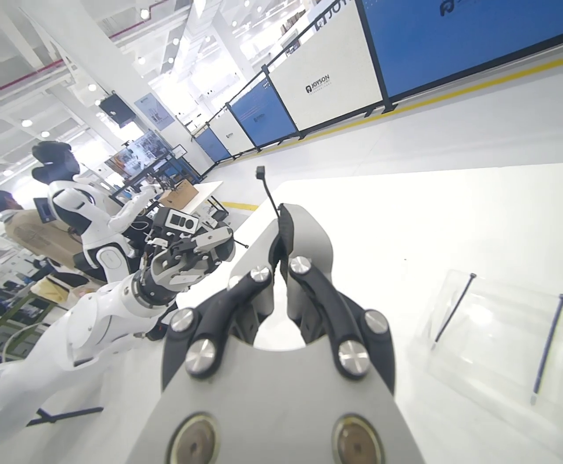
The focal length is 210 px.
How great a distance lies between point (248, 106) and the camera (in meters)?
3.356

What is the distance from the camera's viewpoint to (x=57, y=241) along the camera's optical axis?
144.2 centimetres

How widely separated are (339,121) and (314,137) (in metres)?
0.380

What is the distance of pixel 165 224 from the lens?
0.943 ft

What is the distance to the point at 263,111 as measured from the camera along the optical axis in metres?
3.256

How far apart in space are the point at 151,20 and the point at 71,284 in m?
5.806

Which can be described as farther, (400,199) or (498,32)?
(498,32)

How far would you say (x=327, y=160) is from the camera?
2.132m

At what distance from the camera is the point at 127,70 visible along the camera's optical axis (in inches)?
167.23

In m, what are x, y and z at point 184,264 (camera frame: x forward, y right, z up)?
(0.240, -0.123, -0.051)

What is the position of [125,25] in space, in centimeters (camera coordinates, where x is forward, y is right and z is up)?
(445.4, -366.3, 451.1)

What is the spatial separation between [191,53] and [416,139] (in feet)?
19.112

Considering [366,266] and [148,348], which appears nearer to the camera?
[366,266]

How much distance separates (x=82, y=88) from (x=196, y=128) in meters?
2.429

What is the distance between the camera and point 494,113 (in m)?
1.306

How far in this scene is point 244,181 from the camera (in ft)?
10.343

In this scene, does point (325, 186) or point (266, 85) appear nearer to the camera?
point (325, 186)
